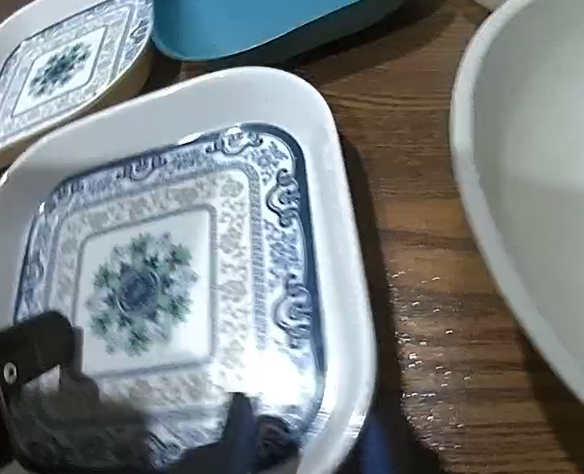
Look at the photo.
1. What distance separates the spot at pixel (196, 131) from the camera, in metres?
roughly 0.19 m
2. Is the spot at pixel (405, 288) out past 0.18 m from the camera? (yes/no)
no
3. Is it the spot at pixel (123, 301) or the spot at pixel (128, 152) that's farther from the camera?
the spot at pixel (128, 152)
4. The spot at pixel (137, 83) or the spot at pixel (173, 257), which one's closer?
the spot at pixel (173, 257)
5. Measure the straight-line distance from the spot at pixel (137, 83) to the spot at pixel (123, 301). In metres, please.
roughly 0.10 m
